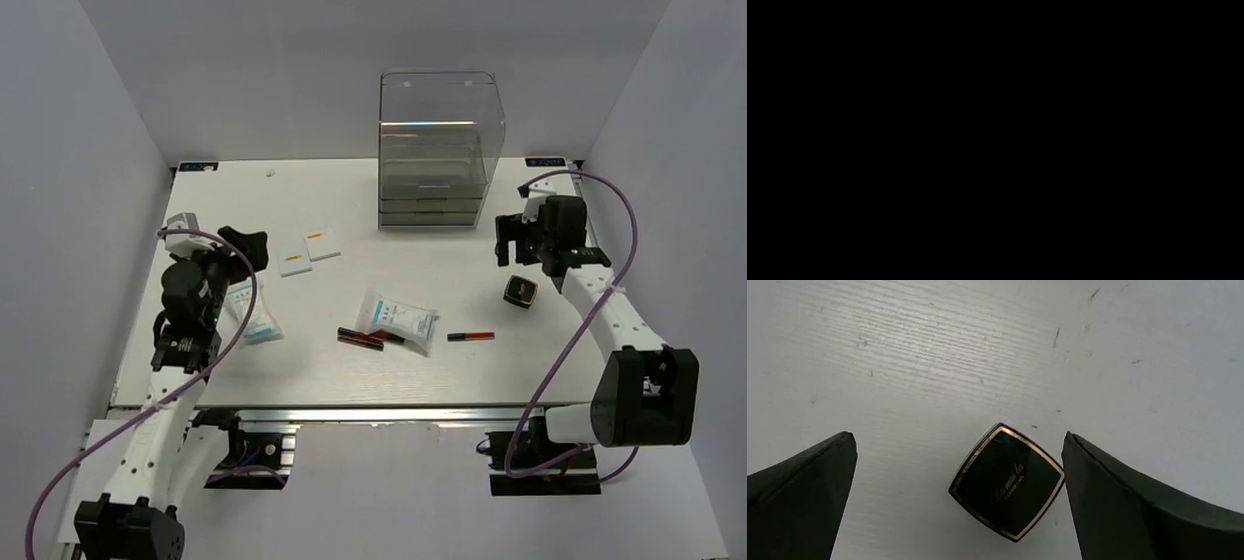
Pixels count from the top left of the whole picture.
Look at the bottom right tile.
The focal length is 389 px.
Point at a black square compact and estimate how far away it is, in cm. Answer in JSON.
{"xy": [1006, 481], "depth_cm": 27.1}
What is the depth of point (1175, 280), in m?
0.30
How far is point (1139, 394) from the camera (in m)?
0.29
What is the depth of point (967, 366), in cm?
29.0
